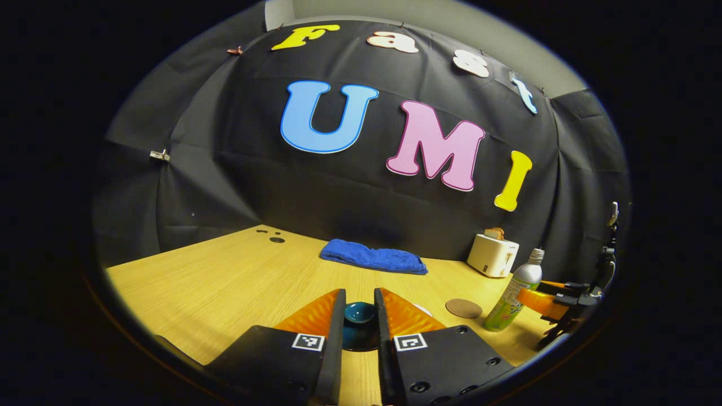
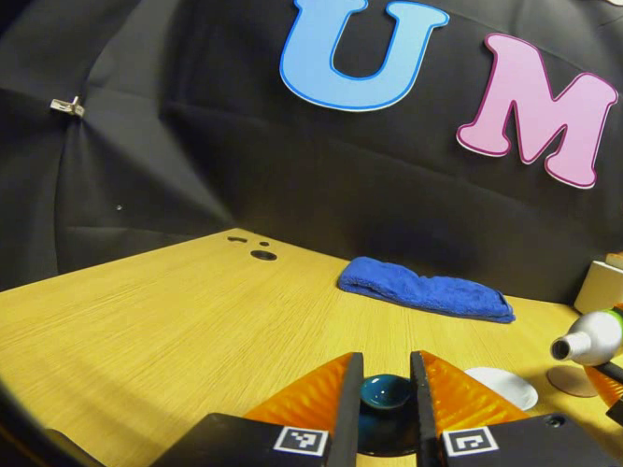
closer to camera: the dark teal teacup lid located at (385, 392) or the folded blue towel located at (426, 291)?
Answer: dark teal teacup lid
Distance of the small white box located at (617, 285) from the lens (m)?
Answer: 0.381
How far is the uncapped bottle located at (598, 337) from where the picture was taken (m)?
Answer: 0.143
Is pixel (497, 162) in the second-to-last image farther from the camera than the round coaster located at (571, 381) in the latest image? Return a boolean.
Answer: true
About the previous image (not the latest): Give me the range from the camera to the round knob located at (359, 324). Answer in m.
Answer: 0.100
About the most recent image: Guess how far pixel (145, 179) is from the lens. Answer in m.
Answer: 0.625
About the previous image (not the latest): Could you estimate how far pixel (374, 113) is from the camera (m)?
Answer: 0.577
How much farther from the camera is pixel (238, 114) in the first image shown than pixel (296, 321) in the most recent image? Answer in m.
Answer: 0.148
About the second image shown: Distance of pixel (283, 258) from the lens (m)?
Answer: 0.620
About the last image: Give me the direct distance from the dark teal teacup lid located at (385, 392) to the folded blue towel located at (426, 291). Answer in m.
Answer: 0.450
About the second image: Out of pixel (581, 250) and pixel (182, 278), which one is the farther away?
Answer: pixel (581, 250)
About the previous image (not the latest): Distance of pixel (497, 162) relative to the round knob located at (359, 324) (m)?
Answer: 0.843
